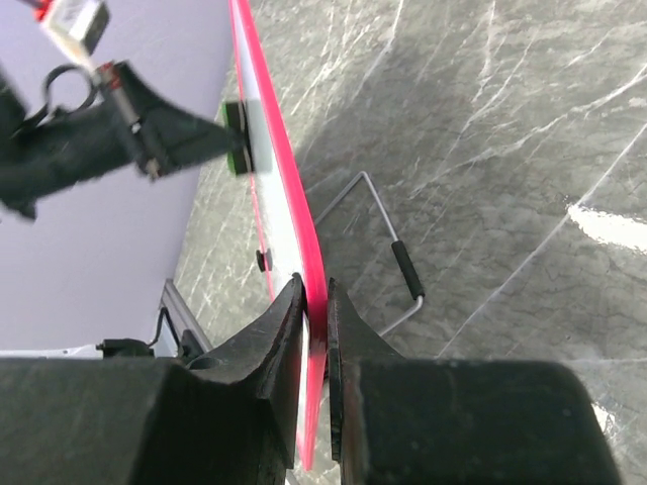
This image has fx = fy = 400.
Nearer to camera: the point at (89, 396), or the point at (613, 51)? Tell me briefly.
Looks like the point at (89, 396).
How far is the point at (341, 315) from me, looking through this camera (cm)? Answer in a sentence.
It's roughly 10.7 cm from the lens.
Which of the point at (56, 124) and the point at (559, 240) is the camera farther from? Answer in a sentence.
That would be the point at (56, 124).
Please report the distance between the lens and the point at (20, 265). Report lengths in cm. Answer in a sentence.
The depth is 69.9 cm.
